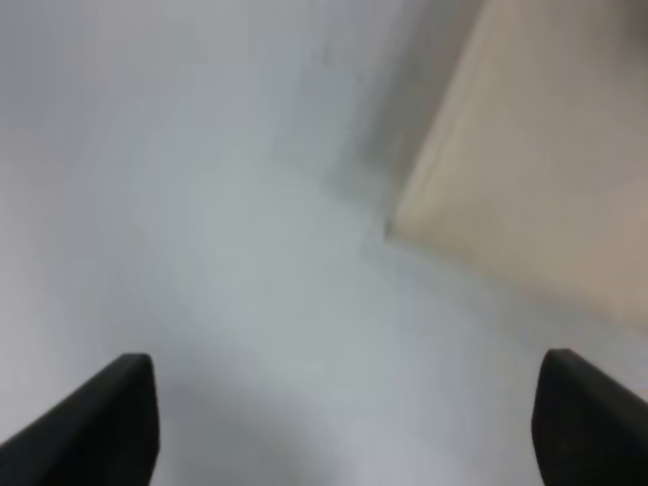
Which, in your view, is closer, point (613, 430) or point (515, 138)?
point (613, 430)

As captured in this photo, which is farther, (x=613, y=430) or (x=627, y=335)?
(x=627, y=335)

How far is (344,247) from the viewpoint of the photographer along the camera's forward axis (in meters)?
0.36

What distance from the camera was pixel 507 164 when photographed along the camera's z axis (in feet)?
1.12

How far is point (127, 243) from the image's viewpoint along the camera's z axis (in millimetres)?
366

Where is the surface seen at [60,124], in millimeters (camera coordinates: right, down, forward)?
(-154, -70, 355)

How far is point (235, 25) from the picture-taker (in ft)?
1.13

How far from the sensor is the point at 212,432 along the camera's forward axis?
385mm

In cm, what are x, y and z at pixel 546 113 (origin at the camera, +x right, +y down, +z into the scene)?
(11.7, -7.2, 33.5)

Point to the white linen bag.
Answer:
[536,172]

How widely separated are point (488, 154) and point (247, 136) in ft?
0.45

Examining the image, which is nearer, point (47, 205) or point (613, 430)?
point (613, 430)

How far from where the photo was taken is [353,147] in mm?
353

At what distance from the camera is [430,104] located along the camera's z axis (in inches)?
13.69

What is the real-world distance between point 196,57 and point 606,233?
0.25 meters

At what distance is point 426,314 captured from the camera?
369 millimetres

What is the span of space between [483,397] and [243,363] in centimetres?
14.8

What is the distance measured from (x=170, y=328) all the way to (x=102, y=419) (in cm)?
28.5
